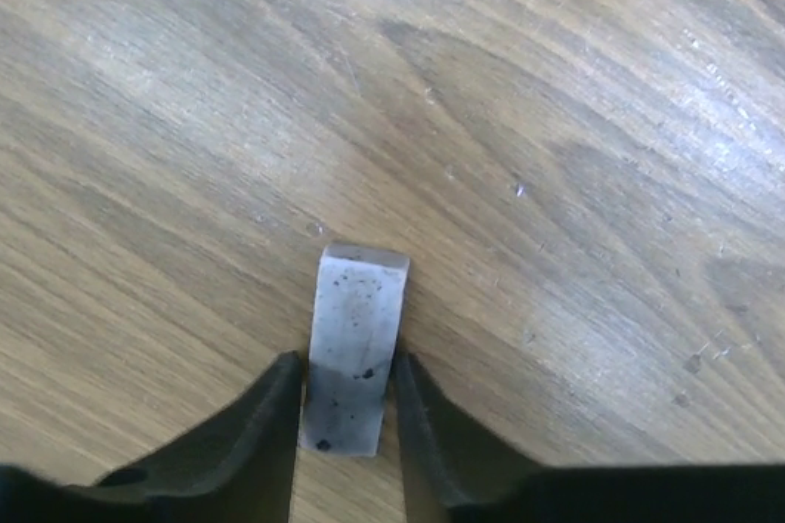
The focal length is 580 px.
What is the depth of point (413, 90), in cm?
12.6
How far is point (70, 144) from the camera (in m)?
0.14
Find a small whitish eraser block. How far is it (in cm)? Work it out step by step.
Location: (361, 281)
Endpoints: (311, 345), (391, 356)
Span in the image = √((391 − 311)² + (356 − 345)²) = 81 px
Real span ≈ 1.9 cm
Distance from the camera = focal length × real span / span in the image = 580 × 1.9 / 81 = 13.6 cm
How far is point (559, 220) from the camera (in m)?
0.13
